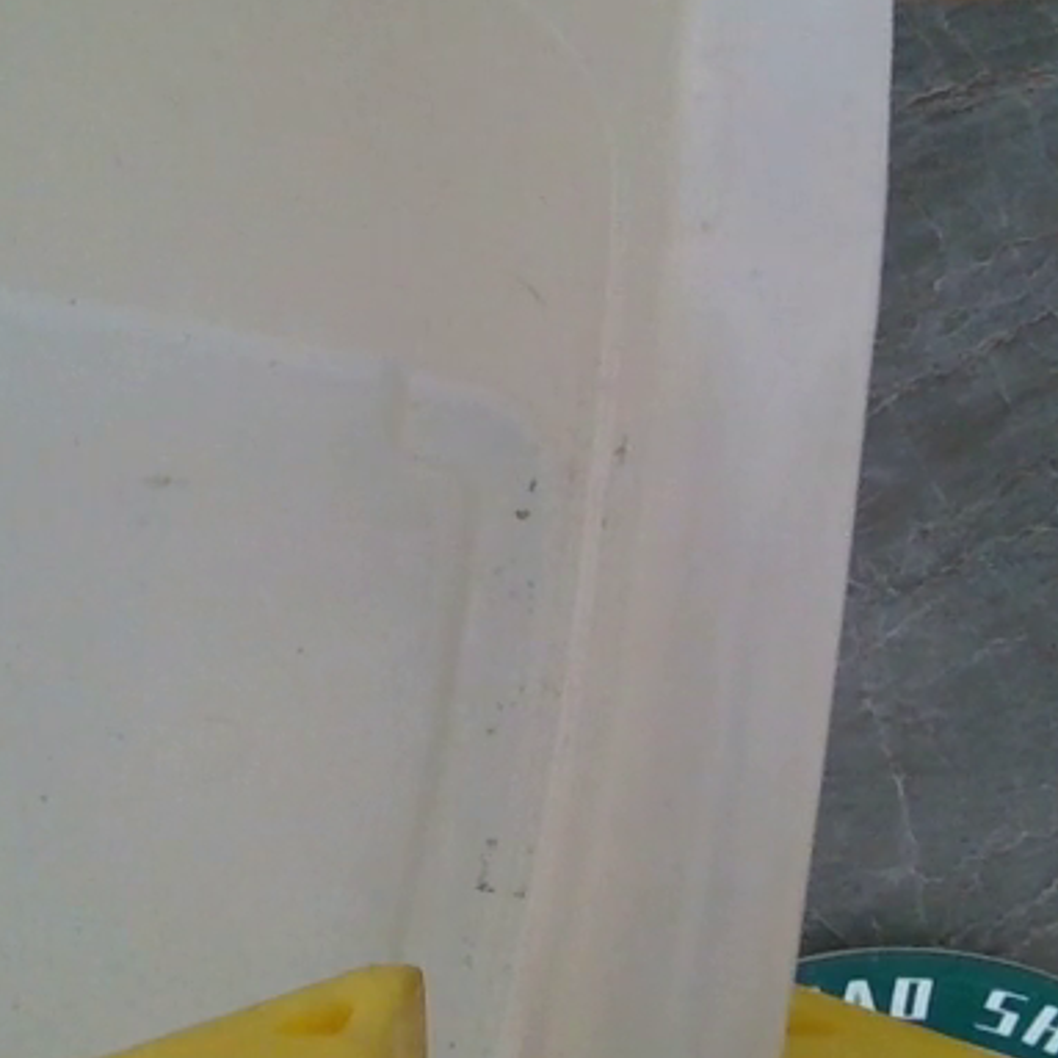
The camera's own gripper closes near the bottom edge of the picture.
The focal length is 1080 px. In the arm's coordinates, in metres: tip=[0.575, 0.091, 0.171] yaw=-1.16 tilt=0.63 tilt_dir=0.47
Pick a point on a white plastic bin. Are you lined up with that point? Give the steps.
White plastic bin: pixel (40, 382)
Where the gripper would land, going straight down: (562, 1015)
Gap right in the image: about -0.122 m
Gap up in the image: about 0.110 m
Image right, in the arm's axes = (cos(yaw), sin(yaw)) = (cos(-1.16), sin(-1.16)) = (0.399, -0.917)
Image up, in the arm's axes = (-sin(yaw), cos(yaw)) = (0.917, 0.399)
Move = gap right * image right + gap up * image up = -0.122 * (0.399, -0.917) + 0.110 * (0.917, 0.399) = (0.052, 0.156) m
Target = tip + move = (0.575, 0.091) + (0.052, 0.156) = (0.627, 0.247) m
Distance to move = sqrt(0.052^2 + 0.156^2) = 0.164 m
Lined up (within 0.02 m)? 0.164 >= 0.02, so no
